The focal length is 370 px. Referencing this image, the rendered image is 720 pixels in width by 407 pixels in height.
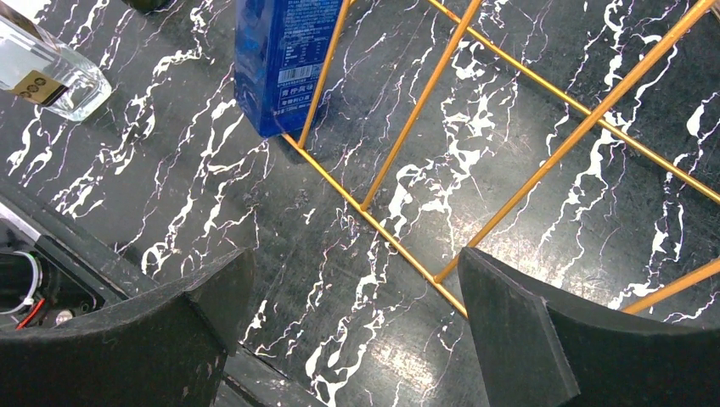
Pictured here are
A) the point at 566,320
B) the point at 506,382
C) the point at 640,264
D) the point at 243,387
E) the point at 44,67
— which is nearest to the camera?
the point at 566,320

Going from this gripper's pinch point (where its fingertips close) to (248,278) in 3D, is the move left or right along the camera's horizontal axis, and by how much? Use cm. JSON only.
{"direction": "left", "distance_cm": 3.6}

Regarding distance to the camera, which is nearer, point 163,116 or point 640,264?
point 640,264

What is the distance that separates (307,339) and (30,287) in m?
0.302

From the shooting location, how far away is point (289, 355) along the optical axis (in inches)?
12.58

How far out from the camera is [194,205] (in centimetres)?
37.5

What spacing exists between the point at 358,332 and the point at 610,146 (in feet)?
0.842

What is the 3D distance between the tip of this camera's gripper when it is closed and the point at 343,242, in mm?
181

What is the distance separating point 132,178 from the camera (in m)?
0.401

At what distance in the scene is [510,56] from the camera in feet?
1.083

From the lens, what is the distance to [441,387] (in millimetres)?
286

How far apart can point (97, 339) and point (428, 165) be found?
0.955 feet

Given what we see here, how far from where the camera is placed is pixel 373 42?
0.366 meters

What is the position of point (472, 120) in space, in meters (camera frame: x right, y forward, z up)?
(0.099, 0.325, 0.077)

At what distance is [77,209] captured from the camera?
41.1cm

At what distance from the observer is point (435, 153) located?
327 mm

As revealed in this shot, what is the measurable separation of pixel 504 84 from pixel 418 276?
18.7 cm

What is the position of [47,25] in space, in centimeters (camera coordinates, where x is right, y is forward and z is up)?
(-42.2, 49.0, 24.5)

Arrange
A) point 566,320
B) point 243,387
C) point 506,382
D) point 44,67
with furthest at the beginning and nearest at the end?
point 44,67
point 243,387
point 506,382
point 566,320

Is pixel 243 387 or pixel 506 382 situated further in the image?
pixel 243 387

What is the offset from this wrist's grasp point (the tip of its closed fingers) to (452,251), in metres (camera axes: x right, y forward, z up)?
(0.084, 0.157, -0.019)

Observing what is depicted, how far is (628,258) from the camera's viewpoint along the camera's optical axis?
0.275m

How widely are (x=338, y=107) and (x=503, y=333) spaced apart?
0.296 metres

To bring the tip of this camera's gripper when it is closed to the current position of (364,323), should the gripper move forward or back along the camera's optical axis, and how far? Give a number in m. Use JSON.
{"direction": "forward", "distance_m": 0.161}

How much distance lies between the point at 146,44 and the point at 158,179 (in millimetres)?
178

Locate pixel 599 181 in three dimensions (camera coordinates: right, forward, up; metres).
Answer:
(0.190, 0.291, 0.020)

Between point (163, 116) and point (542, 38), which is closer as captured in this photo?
point (542, 38)
